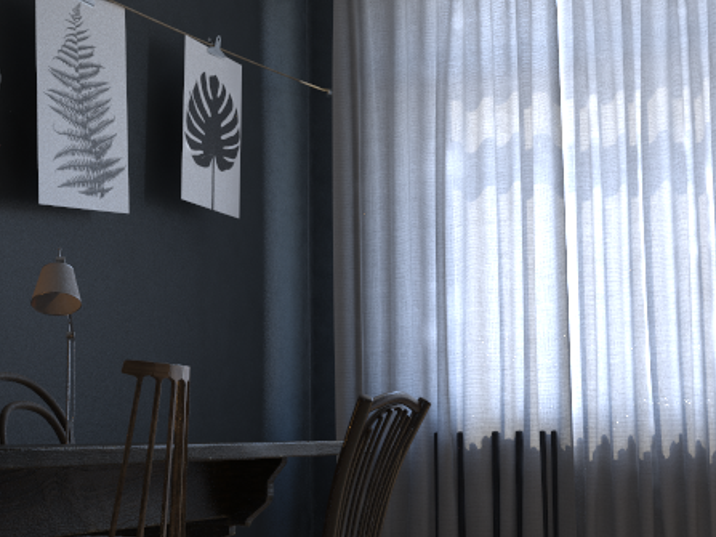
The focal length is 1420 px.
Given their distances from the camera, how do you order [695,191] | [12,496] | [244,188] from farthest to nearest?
[244,188]
[695,191]
[12,496]

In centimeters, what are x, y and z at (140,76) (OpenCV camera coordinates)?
(-73, -64, 476)

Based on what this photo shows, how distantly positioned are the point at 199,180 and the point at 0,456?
2909 millimetres

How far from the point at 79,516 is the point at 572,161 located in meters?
3.10

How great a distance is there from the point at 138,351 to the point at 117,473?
1.96 m

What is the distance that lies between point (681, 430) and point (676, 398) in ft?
0.38

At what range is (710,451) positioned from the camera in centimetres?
491

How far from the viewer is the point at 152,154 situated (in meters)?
4.81

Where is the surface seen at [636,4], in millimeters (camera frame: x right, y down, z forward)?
(1036, -982, 5250)

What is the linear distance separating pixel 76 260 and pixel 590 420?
76.5 inches

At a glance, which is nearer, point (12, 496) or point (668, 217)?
point (12, 496)

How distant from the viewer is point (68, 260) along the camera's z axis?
170 inches

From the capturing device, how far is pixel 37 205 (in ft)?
13.8

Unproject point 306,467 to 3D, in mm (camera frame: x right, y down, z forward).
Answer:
(-206, 803, 5750)

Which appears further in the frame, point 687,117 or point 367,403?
point 687,117

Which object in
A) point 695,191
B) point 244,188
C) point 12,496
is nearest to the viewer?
point 12,496

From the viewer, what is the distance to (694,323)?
16.5 feet

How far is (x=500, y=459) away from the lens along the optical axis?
5321 mm

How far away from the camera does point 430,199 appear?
5533 millimetres

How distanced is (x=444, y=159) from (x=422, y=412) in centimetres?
275

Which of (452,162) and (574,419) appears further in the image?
(452,162)

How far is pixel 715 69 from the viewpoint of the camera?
5062mm

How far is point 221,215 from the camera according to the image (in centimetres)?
522
